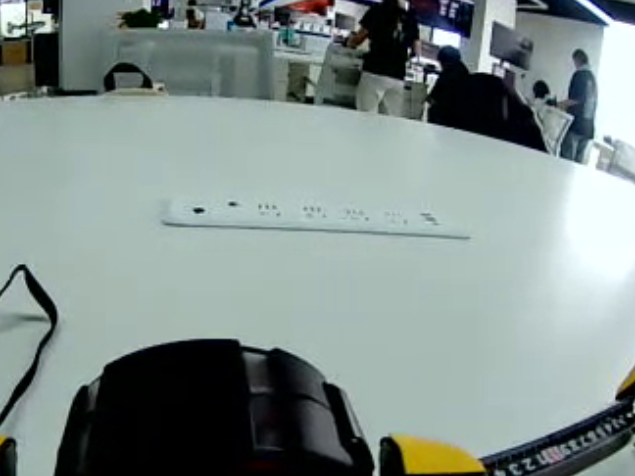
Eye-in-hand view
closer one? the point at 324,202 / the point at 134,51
The point at 324,202.

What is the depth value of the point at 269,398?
8.5 centimetres.

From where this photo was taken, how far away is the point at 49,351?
17.1 centimetres.

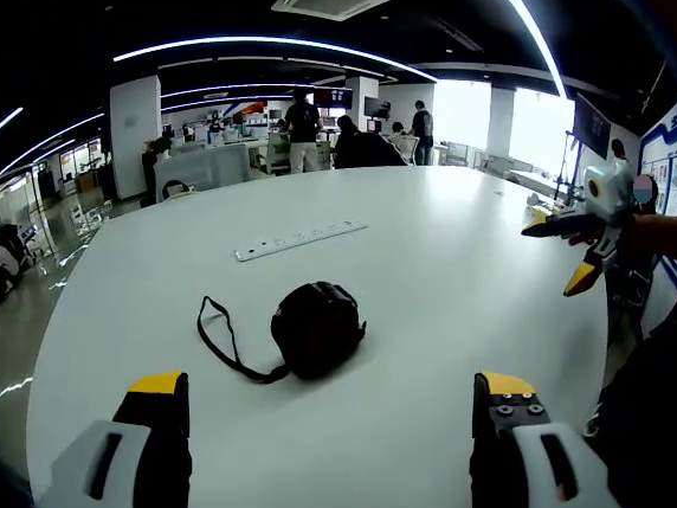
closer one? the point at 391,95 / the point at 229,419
The point at 229,419.

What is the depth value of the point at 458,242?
51.9 centimetres.

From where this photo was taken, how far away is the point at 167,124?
448.7 centimetres.

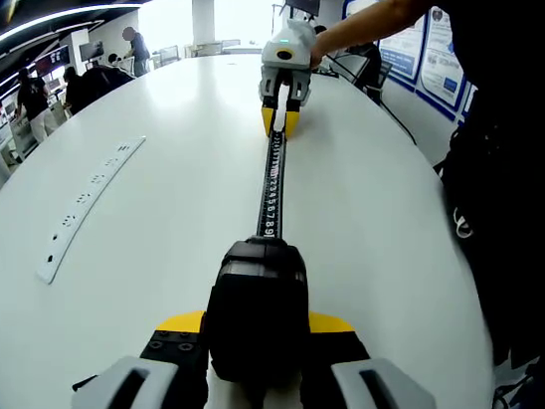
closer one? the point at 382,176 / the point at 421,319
The point at 421,319.

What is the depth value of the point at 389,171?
30.1 centimetres.

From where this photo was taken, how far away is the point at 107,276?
14.6 centimetres.

